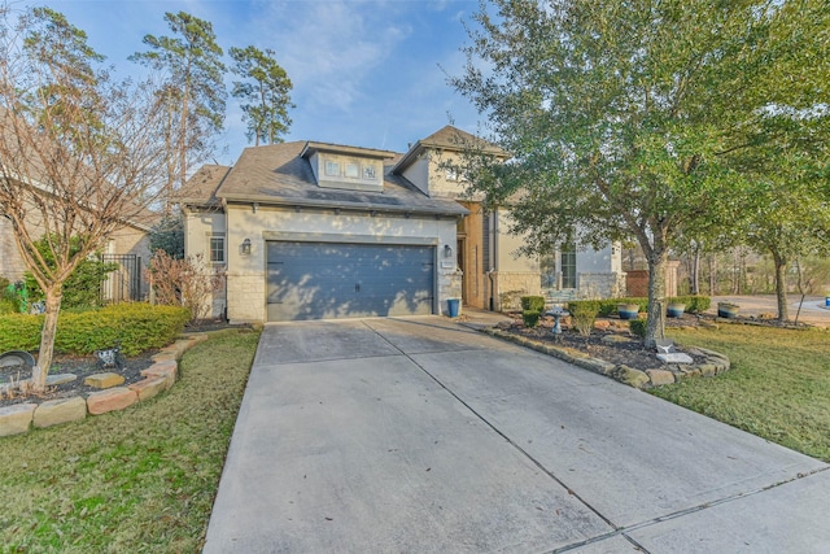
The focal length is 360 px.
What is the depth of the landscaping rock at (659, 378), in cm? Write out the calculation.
Opposite edges: (649, 379), (674, 375)
Actual size ≈ 32.9 cm
Apparent size = sqrt((674 - 649)^2 + (379 - 375)^2) = 25 px
Depth = focal length * actual size / apparent size = 360 * 32.9 / 25 = 473.8 cm
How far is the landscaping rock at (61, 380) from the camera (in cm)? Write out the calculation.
Opposite edges: (45, 381), (77, 377)
Actual size ≈ 37.8 cm
Apparent size = sqrt((77 - 45)^2 + (381 - 377)^2) = 32 px
Depth = focal length * actual size / apparent size = 360 * 37.8 / 32 = 425.2 cm
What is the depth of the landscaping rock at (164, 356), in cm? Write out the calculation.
Opposite edges: (151, 357), (177, 354)
Actual size ≈ 39.1 cm
Apparent size = sqrt((177 - 151)^2 + (357 - 354)^2) = 26 px
Depth = focal length * actual size / apparent size = 360 * 39.1 / 26 = 541.4 cm
